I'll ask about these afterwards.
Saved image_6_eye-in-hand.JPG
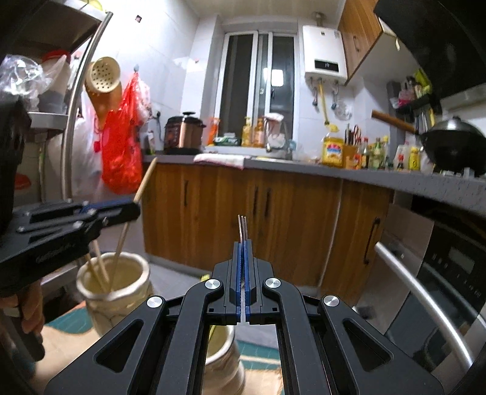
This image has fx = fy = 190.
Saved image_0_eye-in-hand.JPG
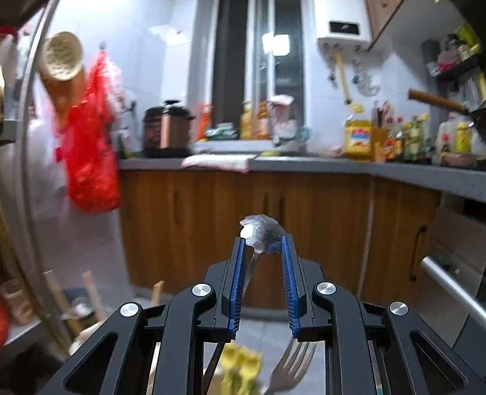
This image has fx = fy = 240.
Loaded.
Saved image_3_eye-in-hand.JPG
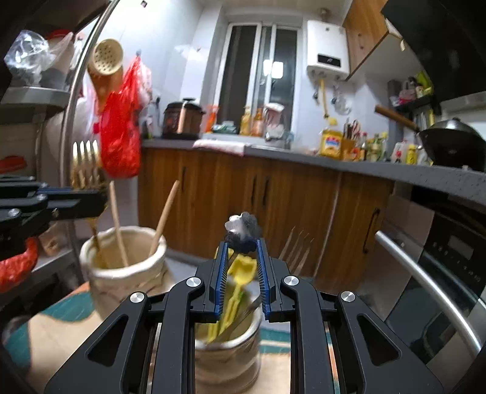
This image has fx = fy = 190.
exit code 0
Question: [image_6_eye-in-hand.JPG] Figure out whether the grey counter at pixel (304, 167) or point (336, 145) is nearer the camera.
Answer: grey counter at pixel (304, 167)

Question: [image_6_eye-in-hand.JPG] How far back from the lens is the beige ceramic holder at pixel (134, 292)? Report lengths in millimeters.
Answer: 124

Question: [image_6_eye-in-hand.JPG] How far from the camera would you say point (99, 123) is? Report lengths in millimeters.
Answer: 614

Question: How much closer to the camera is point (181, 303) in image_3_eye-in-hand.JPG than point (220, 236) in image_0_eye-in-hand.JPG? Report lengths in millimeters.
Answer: 970

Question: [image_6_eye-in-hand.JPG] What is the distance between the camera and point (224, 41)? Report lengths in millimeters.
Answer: 1475

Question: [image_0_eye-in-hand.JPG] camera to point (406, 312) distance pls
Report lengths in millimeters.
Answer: 58

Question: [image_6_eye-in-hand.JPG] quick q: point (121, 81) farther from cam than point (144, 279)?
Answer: Yes

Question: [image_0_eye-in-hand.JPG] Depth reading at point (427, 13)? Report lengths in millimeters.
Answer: 588

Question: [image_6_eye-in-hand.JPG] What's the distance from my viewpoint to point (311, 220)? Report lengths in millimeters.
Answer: 924

